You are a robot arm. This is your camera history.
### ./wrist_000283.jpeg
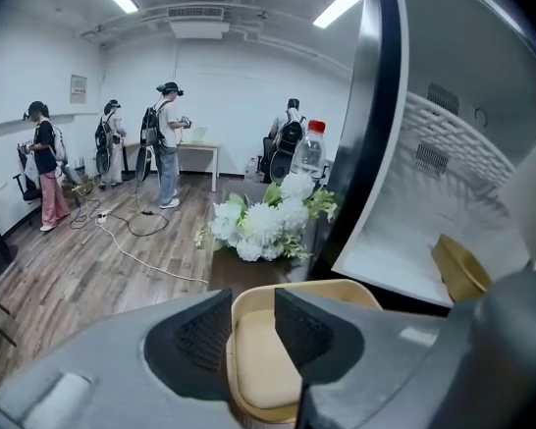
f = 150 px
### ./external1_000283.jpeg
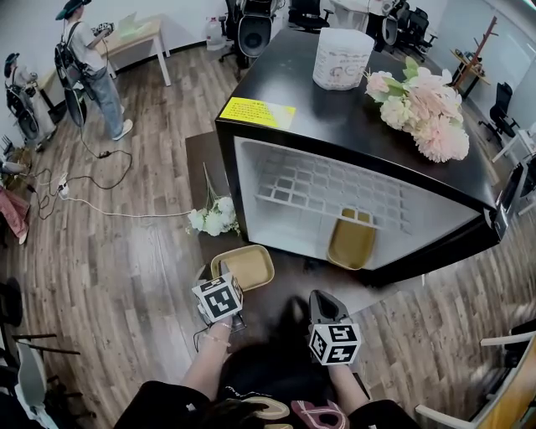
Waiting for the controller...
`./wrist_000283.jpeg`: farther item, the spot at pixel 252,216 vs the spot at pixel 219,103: the spot at pixel 219,103
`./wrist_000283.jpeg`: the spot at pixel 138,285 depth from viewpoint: 0.76 m
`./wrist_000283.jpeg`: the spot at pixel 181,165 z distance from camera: 2.69 m
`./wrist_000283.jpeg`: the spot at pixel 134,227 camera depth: 1.24 m
